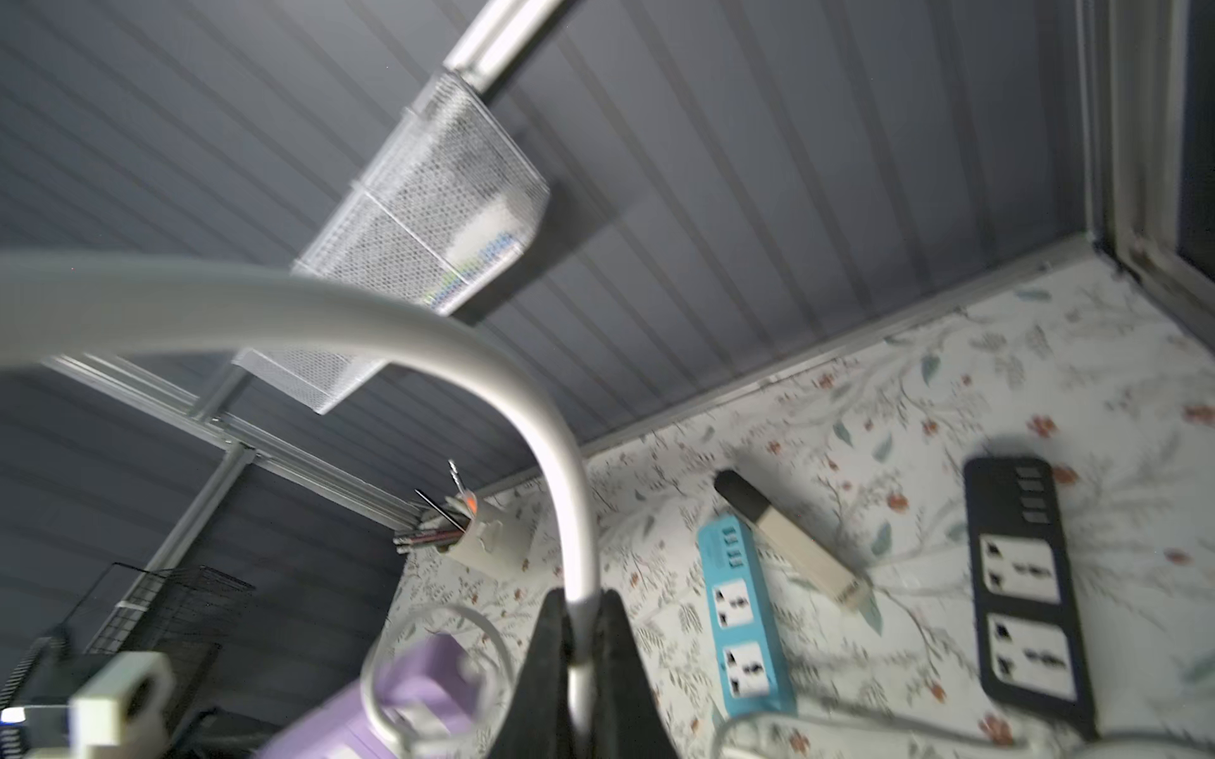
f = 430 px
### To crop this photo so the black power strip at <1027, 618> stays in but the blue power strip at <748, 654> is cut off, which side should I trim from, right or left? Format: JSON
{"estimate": "left"}

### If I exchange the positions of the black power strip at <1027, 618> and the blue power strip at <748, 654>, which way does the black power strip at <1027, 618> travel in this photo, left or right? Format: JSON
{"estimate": "left"}

